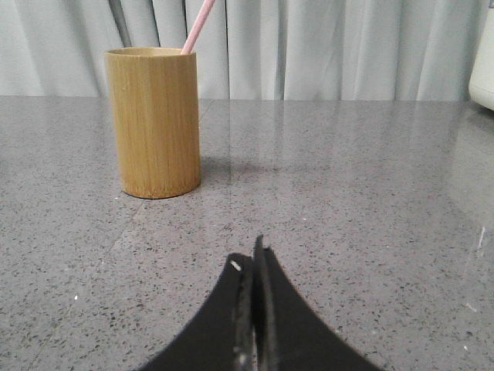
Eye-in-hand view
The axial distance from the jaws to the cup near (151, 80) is 22.7 centimeters.
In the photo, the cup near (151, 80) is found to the left of the gripper.
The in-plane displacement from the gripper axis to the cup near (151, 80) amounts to 8.2 centimeters to the left and 3.4 centimeters up.
